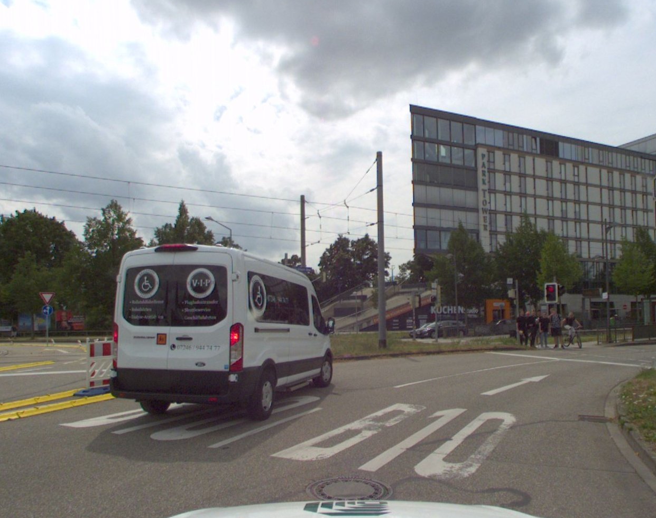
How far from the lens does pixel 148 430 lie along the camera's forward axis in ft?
23.1

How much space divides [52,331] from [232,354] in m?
70.2

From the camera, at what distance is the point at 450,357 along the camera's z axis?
18784mm

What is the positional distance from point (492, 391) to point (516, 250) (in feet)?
158

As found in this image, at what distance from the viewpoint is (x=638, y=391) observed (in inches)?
360

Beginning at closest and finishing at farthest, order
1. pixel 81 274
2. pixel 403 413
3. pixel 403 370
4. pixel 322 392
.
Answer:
pixel 403 413
pixel 322 392
pixel 403 370
pixel 81 274

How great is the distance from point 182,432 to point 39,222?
69459 mm

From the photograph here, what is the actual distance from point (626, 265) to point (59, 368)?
47.2 m

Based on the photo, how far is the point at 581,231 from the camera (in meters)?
79.8

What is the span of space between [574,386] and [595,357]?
8.53 metres

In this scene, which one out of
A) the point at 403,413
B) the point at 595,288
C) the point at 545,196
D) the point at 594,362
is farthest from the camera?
the point at 545,196

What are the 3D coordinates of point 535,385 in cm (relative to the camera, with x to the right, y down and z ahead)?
(480, 287, 1149)

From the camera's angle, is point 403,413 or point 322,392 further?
point 322,392

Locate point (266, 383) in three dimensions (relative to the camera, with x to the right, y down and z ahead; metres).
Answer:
(-0.91, 1.86, 7.64)

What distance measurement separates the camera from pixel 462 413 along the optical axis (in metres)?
8.10

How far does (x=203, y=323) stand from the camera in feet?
21.9

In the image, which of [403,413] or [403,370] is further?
[403,370]

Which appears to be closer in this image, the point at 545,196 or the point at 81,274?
the point at 81,274

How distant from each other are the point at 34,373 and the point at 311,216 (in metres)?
16.8

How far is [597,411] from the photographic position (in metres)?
8.27

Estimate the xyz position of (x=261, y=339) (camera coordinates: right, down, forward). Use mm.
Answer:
(-959, 1176, 7505)

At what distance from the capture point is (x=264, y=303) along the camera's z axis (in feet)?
25.2

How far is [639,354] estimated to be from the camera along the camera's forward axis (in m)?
19.8
